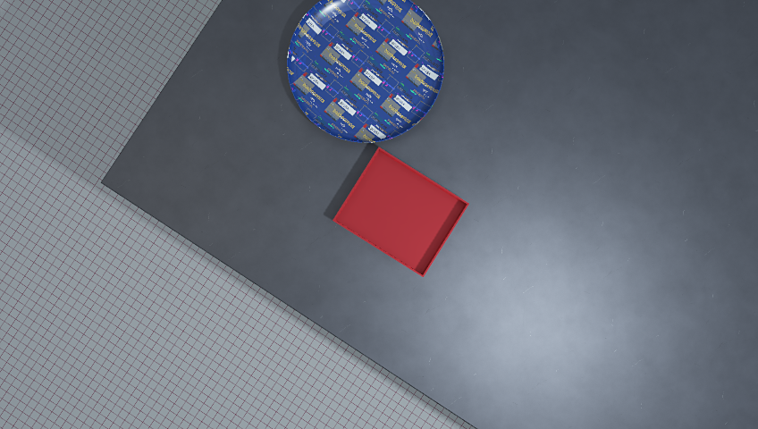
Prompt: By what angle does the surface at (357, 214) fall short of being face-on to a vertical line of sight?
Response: 0°

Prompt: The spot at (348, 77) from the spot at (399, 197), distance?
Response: 21.8cm

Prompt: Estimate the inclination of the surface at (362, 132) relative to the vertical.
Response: 63°

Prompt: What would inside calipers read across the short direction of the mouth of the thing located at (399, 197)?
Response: 13.6cm

